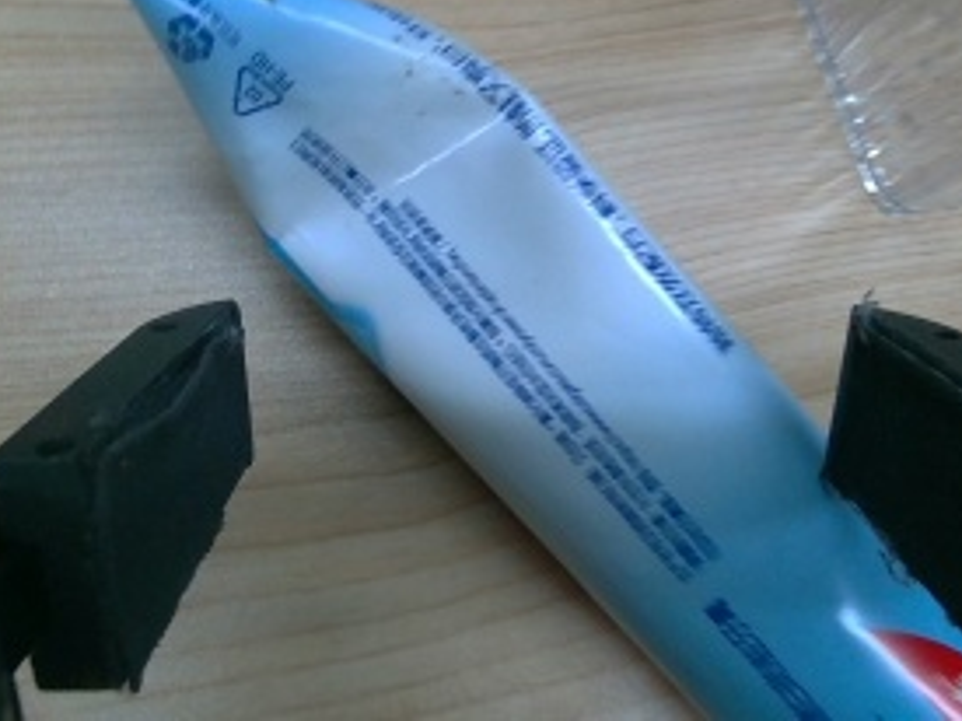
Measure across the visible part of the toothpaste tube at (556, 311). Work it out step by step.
Actual size: about 4.1 cm
Opposite edges: (436, 421), (646, 231)
Size in the image = sqrt((646 - 436)^2 + (421 - 231)^2) = 283 px
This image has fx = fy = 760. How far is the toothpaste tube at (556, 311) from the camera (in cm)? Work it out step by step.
Distance = focal length * actual size / size in the image = 760 * 4.1 / 283 = 11.0 cm
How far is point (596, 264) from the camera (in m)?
0.106
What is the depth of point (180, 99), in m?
0.144
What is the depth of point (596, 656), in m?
0.127
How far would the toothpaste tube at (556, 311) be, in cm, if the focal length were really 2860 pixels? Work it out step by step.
Distance = focal length * actual size / size in the image = 2860 * 4.1 / 283 = 41.4 cm
